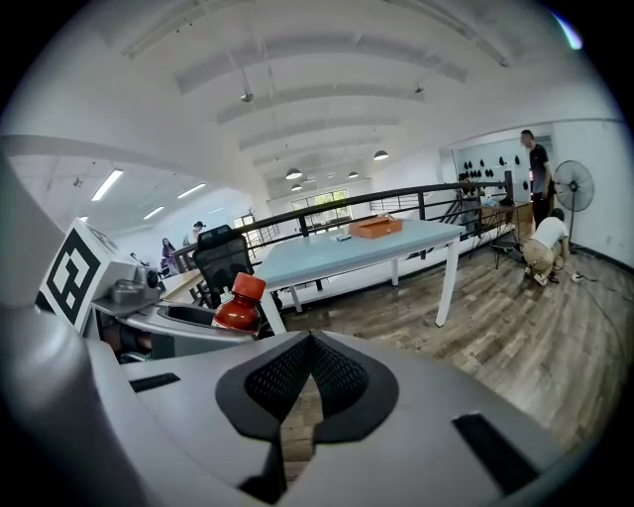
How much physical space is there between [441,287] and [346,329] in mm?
1105

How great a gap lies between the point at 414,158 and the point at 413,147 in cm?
42.7

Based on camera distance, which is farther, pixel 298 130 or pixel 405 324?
pixel 298 130

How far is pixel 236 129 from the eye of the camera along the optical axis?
2.75 metres

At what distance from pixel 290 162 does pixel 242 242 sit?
4369mm

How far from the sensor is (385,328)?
3.491 ft

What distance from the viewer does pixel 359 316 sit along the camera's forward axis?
127.1 centimetres

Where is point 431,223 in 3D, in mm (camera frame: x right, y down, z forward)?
(802, -237, 848)

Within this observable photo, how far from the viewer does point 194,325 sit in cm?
9.0

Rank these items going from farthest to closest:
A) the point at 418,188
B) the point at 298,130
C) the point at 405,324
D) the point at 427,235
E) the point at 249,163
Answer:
1. the point at 249,163
2. the point at 298,130
3. the point at 418,188
4. the point at 405,324
5. the point at 427,235

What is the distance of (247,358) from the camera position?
0.06 metres

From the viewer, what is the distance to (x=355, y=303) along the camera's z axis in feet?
4.76

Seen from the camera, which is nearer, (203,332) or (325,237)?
(203,332)

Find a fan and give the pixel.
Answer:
(571, 188)

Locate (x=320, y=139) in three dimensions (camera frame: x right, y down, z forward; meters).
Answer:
(0.211, -3.697, 3.906)

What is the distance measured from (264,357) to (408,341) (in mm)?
1212

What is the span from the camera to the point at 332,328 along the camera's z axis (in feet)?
4.00

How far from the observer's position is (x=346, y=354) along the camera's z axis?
71 mm
